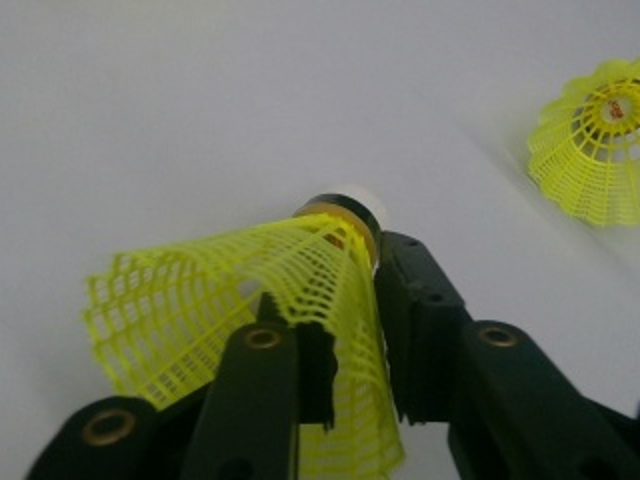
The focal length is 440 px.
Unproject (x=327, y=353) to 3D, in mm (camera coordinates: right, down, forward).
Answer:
(1, 19, 73)

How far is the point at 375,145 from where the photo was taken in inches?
6.62

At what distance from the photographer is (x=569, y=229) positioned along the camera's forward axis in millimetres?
184

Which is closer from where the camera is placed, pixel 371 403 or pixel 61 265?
pixel 371 403

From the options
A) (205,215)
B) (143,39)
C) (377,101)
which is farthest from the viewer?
(377,101)

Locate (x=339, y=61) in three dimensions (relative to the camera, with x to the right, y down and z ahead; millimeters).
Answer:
(8, -75, 182)

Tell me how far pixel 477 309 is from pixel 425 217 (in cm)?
3.7

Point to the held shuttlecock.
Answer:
(223, 301)

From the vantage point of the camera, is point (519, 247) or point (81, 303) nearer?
point (81, 303)

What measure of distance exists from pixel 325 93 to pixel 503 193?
3.29 inches

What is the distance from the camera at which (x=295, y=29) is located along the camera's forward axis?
18.1 cm

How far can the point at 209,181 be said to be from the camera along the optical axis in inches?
5.44

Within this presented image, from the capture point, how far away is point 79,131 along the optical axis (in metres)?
0.13

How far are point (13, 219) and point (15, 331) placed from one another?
3.1 cm

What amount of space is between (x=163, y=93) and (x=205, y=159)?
2.9 centimetres

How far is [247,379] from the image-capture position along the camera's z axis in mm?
60

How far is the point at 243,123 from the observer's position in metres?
0.15

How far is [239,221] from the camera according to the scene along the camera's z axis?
13.6 cm
